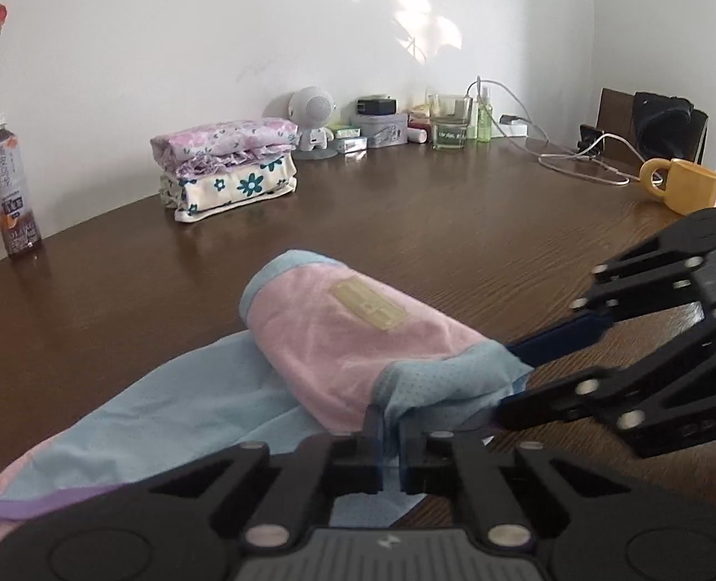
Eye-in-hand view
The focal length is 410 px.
relative depth the point at (240, 244) wrt the point at (383, 362) (cm) = 21.8
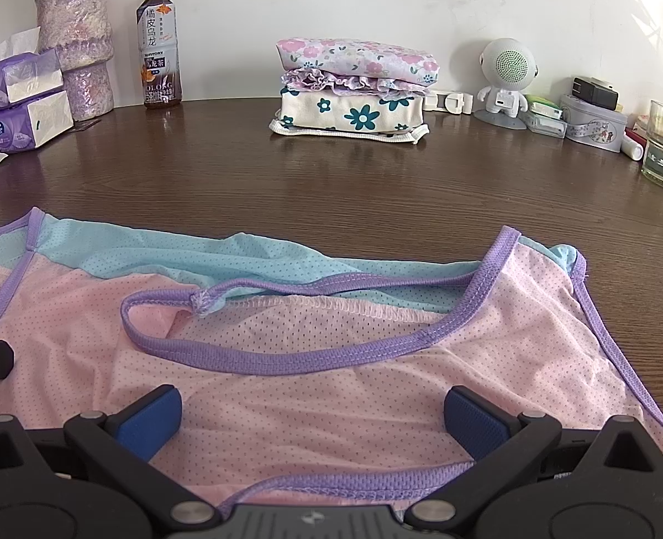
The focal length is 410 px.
relative depth the point at (40, 113) wrt the point at (63, 258) (cm) = 21.4
